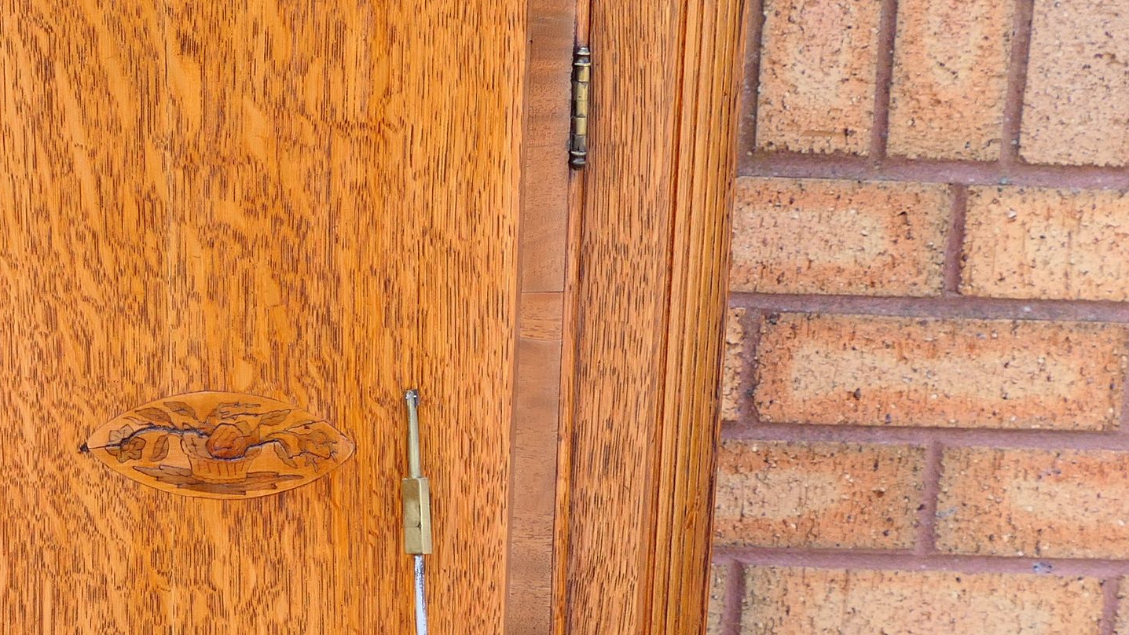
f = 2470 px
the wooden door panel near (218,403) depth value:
43.8 inches.
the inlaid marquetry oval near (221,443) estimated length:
4.8 inches.
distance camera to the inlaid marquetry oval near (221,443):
43.9 inches.
